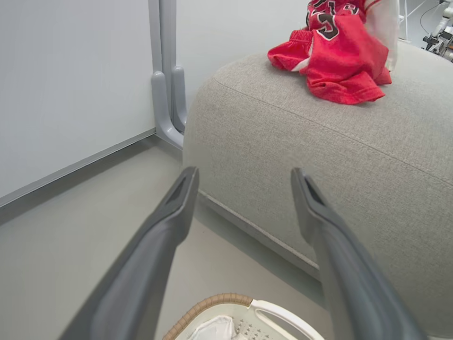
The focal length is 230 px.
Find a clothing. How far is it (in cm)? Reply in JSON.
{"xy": [342, 65], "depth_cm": 31.5}
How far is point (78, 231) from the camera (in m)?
0.415
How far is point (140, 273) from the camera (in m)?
0.066
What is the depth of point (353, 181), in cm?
27.9
